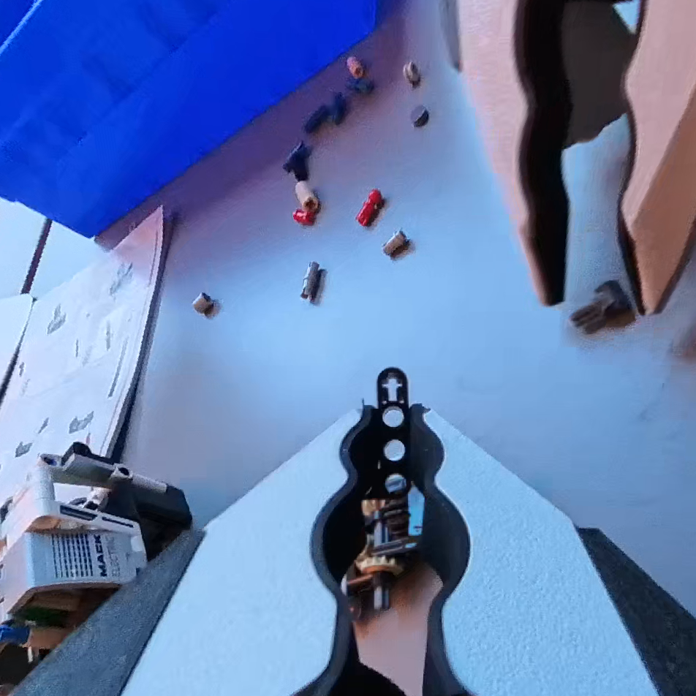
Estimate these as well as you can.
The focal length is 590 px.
Quick check: how far is pixel 17,65 from pixel 35,294 (cm)? 20.8
Estimate the distance between the camera and pixel 221,390. Answer in cm. 28.1
Quick one: pixel 17,65 or pixel 32,160, which is farther out from the camera? pixel 32,160
Order pixel 121,341 and pixel 448,39 by distance to the camera: which is closest? pixel 448,39
Please give distance of pixel 32,160 from pixel 121,341. Answer in cm. 13.1
what is distance of pixel 35,294 to the camera
Answer in cm. 52.0
What distance is pixel 83,327 from the camera at (cm)? 41.6
